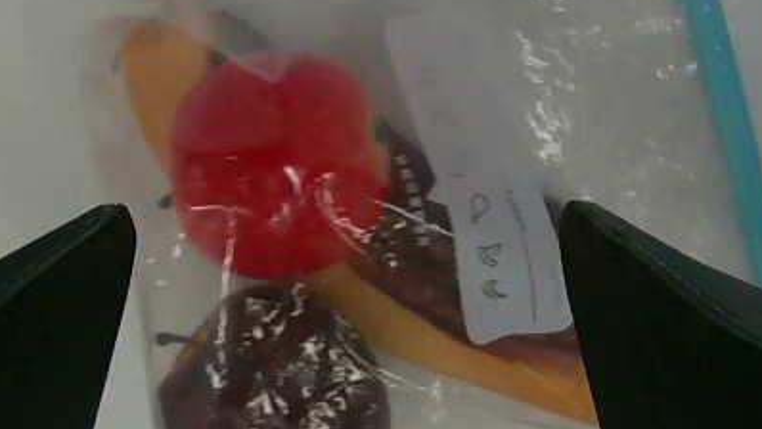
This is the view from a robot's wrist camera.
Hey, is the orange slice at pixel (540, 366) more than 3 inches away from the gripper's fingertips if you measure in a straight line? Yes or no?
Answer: yes
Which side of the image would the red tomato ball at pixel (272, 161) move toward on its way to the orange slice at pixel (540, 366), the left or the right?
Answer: right
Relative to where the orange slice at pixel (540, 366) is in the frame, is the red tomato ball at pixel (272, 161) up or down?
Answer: up
